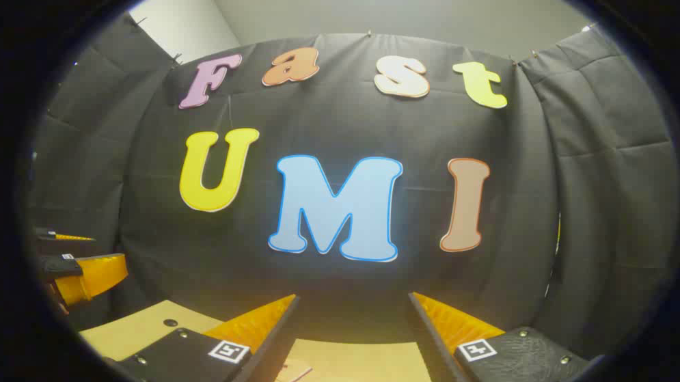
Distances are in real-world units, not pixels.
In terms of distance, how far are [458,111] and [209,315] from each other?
114.3 cm

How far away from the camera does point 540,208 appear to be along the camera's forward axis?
0.457 meters

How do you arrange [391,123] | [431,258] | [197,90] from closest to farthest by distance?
[431,258]
[391,123]
[197,90]

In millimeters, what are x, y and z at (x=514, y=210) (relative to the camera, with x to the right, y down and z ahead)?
(527, 60, 508)

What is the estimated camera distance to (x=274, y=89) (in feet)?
2.215

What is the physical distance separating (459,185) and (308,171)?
41.5 centimetres

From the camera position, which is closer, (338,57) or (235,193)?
(235,193)

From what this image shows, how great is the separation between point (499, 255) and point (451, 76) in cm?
73.0

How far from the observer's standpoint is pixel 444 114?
59.6 centimetres

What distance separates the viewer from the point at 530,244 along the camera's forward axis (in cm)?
44.4

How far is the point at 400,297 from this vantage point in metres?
0.521

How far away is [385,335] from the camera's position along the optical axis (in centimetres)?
52.0

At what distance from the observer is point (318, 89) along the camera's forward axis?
25.75 inches

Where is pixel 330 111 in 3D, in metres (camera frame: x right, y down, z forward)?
(-0.032, -0.273, 0.625)

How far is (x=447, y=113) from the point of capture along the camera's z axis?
0.595 m

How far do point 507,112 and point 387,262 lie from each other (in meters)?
0.724

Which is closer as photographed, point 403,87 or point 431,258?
point 431,258

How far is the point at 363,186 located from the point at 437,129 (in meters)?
0.307

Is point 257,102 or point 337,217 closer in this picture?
point 337,217

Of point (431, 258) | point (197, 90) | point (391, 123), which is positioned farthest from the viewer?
point (197, 90)

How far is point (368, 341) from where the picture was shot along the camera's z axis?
52.2cm

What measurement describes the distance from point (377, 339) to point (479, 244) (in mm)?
455

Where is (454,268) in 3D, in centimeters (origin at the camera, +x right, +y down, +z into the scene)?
(32.1, 24.6, 52.3)
